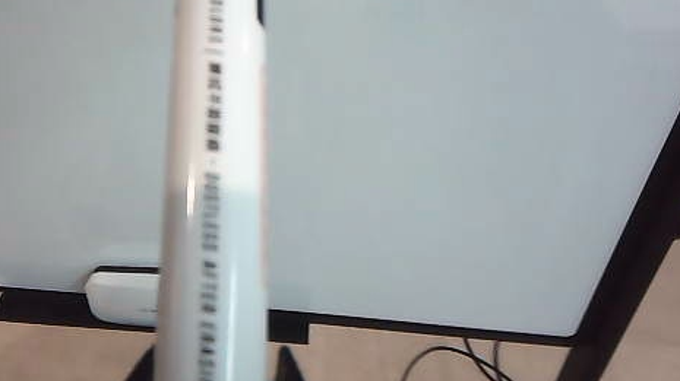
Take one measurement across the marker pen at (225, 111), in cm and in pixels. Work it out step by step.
Actual size ≈ 1.3 cm
Endpoints: (171, 111), (262, 111)
Size in the image = 262 − 171 = 91 px
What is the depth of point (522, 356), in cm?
144.4
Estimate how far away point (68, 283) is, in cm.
70.6
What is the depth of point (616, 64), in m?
0.504
